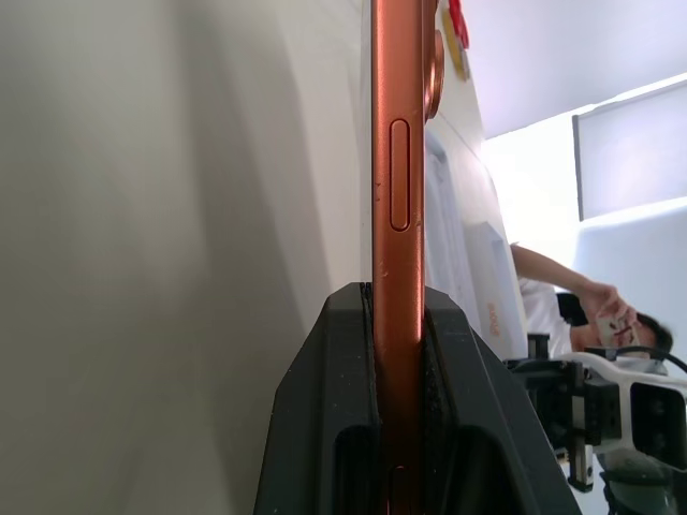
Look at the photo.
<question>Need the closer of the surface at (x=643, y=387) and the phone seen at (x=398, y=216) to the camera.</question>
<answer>the phone seen at (x=398, y=216)</answer>
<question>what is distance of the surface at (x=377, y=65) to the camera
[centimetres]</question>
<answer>roughly 7.6 centimetres</answer>
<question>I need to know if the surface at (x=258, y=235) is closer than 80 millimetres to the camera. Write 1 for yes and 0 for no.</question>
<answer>0</answer>
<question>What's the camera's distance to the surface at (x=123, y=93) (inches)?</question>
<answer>roughly 3.9 inches</answer>
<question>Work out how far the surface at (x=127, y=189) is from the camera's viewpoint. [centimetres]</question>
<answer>roughly 9.5 centimetres</answer>
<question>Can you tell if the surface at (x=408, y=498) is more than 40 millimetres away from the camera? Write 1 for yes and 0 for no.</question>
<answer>1</answer>
